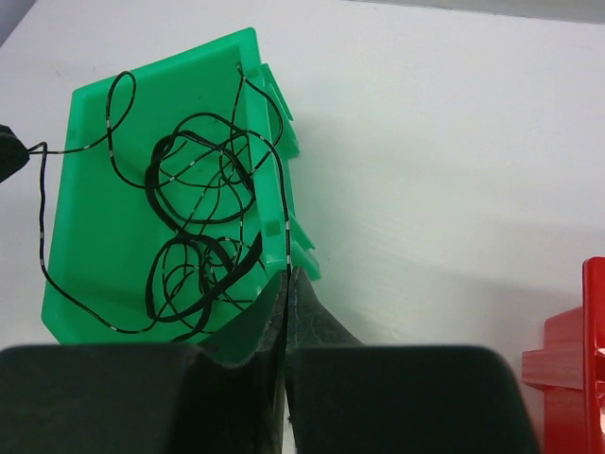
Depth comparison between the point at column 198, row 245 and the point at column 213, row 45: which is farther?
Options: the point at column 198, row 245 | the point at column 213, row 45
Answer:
the point at column 198, row 245
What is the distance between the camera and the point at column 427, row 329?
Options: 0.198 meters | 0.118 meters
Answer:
0.198 meters
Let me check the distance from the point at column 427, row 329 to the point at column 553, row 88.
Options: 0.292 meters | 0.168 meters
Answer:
0.168 meters
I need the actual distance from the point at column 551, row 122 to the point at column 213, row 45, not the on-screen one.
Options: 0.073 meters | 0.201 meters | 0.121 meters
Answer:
0.201 meters
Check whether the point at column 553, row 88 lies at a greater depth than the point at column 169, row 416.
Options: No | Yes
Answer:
Yes
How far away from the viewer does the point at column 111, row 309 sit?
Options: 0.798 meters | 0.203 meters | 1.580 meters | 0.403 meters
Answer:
0.203 meters
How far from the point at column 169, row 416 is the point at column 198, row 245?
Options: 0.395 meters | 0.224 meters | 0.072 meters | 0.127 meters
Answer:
0.224 meters
